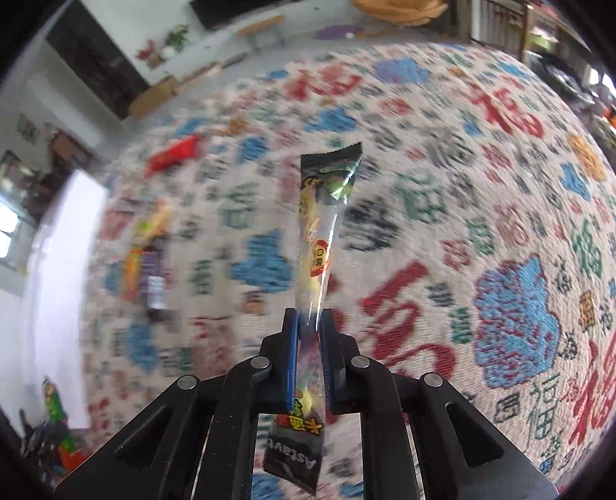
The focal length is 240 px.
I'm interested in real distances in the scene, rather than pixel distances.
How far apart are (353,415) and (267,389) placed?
10.3cm

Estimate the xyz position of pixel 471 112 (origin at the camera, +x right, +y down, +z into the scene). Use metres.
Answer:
(0.198, -0.169, 0.193)

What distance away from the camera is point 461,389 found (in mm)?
118

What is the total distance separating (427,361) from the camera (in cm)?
13.5

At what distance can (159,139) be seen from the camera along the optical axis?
371 millimetres

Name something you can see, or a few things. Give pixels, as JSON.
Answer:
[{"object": "green sausage", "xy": [54, 408]}]

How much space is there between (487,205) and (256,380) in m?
0.207

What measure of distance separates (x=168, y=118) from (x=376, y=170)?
19.28 inches

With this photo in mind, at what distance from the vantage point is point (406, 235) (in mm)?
171

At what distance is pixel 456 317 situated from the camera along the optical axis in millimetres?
138

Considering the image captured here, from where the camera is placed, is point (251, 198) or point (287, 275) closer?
point (287, 275)

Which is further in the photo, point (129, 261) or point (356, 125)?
point (129, 261)

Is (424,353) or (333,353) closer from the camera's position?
(333,353)

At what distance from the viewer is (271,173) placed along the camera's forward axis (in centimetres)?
23.3

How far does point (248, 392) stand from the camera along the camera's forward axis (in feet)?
0.204

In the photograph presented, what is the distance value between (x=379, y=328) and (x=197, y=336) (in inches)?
6.08

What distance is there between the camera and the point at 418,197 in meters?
0.177

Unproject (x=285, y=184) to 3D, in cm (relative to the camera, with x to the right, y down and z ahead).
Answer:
(-1.9, -6.7, 22.1)
